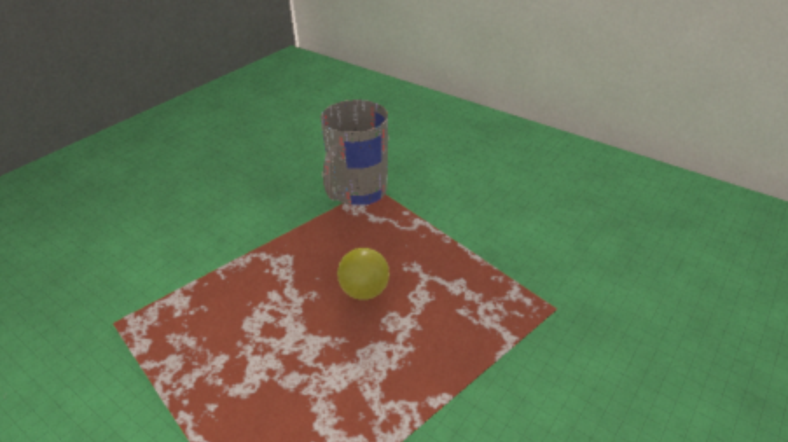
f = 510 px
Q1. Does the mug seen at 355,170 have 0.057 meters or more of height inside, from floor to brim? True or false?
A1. True.

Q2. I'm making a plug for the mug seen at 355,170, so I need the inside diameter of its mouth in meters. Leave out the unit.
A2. 0.082

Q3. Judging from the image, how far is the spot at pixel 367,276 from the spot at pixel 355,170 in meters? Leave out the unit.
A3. 0.180

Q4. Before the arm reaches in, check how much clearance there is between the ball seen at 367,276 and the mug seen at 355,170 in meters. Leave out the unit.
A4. 0.106

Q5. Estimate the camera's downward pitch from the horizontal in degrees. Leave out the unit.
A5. 39

